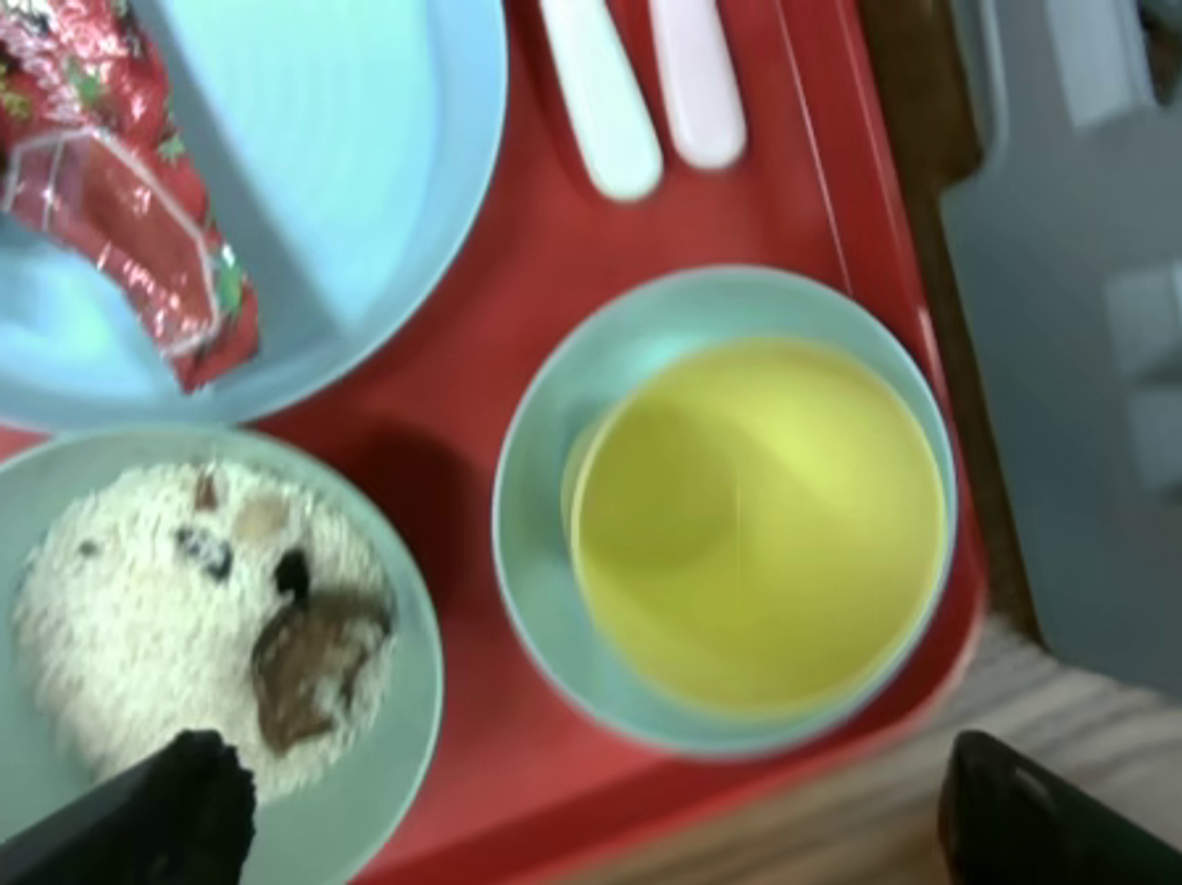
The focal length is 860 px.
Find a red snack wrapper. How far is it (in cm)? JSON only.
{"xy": [35, 69], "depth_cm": 20.3}
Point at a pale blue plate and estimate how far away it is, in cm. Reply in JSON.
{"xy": [340, 93], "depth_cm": 22.4}
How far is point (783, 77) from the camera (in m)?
0.251
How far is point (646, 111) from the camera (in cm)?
23.8
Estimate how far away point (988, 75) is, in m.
0.231
